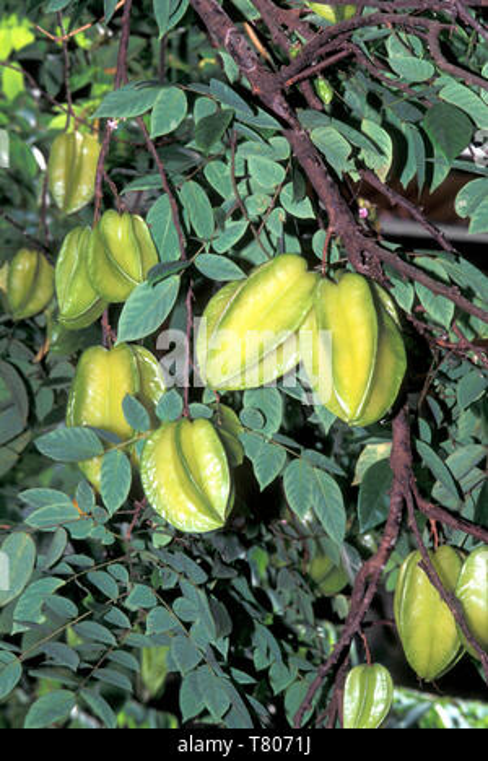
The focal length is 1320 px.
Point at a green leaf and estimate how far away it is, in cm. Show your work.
Pixel: (329, 506)
Edge pixels: (318, 469), (340, 543)
Size in pixels = √((340 - 318)² + (543 - 469)²) = 77 px
Real size ≈ 5.6 cm
Depth = focal length · real size / size in pixels = 1320 · 5.6 / 77 = 96.0 cm
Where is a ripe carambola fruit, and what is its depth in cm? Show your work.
Pixel: (353, 348)
Edge pixels: (345, 273), (363, 425)
Size in pixels = √((363 - 345)² + (425 - 273)²) = 153 px
Real size ≈ 9.3 cm
Depth = focal length · real size / size in pixels = 1320 · 9.3 / 153 = 80.2 cm
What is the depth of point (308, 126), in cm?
86.1
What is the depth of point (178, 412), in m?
0.885
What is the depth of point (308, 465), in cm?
95.9
